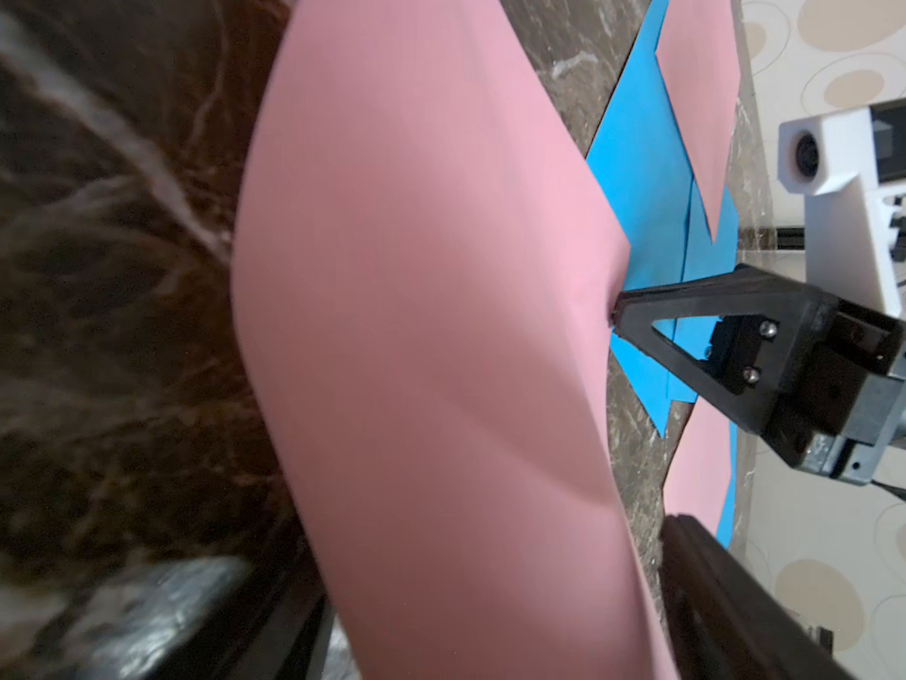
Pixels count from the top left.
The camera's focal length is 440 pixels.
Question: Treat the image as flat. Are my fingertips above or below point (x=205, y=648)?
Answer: above

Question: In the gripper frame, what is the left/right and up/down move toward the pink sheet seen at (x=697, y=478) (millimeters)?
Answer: right 170 millimeters; down 218 millimeters

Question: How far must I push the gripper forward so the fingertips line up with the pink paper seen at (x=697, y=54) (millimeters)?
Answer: 292 millimeters

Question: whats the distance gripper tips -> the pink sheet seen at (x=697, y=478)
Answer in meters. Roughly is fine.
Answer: 0.34 meters

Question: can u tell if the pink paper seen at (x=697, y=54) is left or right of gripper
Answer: right

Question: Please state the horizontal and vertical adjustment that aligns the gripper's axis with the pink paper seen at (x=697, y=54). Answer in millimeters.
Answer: right 145 millimeters; up 84 millimeters

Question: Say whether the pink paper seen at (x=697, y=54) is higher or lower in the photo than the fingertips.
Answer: higher

